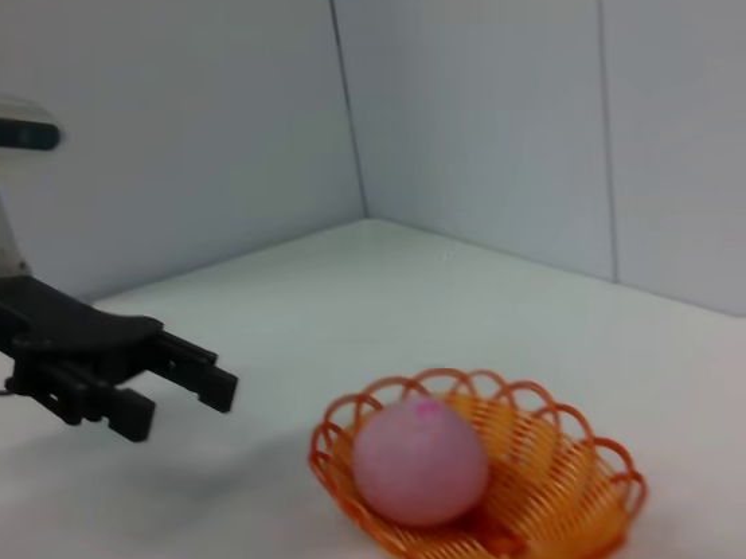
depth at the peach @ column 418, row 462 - 0.379 meters.
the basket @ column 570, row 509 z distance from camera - 0.376 meters.
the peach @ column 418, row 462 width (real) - 0.064 meters.
